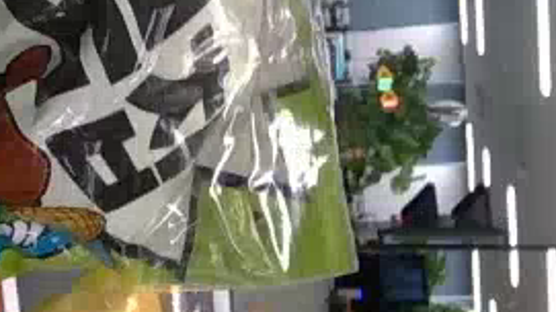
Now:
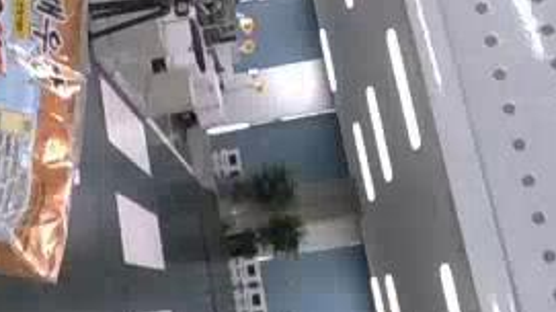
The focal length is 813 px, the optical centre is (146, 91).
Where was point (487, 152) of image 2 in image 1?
out of view
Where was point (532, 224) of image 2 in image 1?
out of view
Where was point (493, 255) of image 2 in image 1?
out of view
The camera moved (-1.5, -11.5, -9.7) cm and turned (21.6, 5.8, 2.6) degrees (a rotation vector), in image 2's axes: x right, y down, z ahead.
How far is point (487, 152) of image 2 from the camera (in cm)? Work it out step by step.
Match in image 1: out of view, so can't triangulate
Depth ≈ 34.9 cm
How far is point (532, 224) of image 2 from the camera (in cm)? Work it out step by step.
Match in image 1: out of view, so can't triangulate
Depth ≈ 33.8 cm
